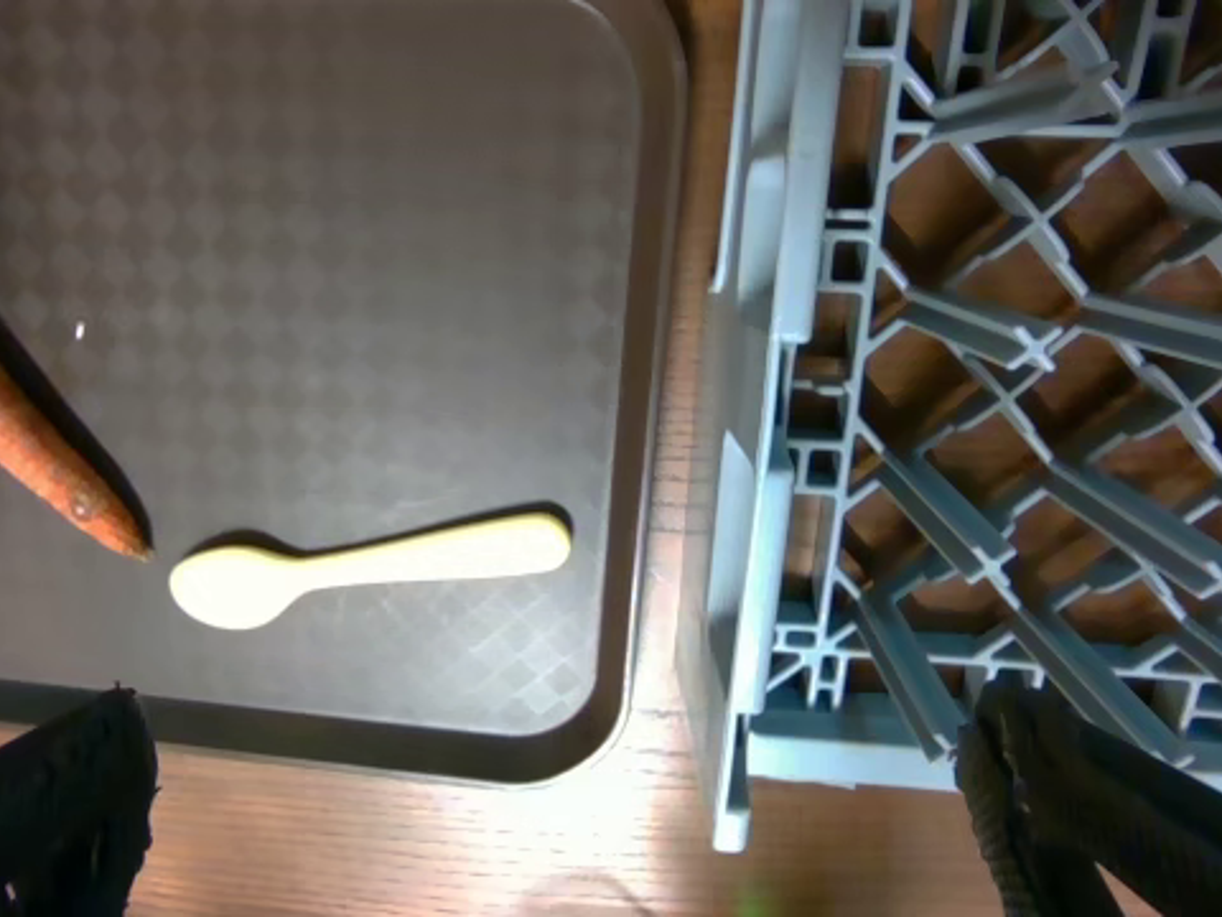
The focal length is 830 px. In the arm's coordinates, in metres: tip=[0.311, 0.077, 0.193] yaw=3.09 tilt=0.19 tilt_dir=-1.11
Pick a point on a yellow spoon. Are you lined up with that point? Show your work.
Yellow spoon: pixel (235, 584)
Where the gripper would land: (601, 404)
Error right in the image ~ -0.139 m
Error up in the image ~ -0.073 m
Image right, in the arm's axes = (cos(yaw), sin(yaw)) = (cos(3.09), sin(3.09)) = (-0.999, 0.052)
Image up, in the arm's axes = (-sin(yaw), cos(yaw)) = (-0.052, -0.999)
Move = error right * image right + error up * image up = -0.139 * (-0.999, 0.052) + (-0.073) * (-0.052, -0.999) = (0.143, 0.066) m
New position = tip + move = (0.311, 0.077) + (0.143, 0.066) = (0.454, 0.143) m
Distance to move = sqrt(0.143**2 + 0.066**2) = 0.157 m
Lined up (within 0.02 m)? 0.157 >= 0.02, so no
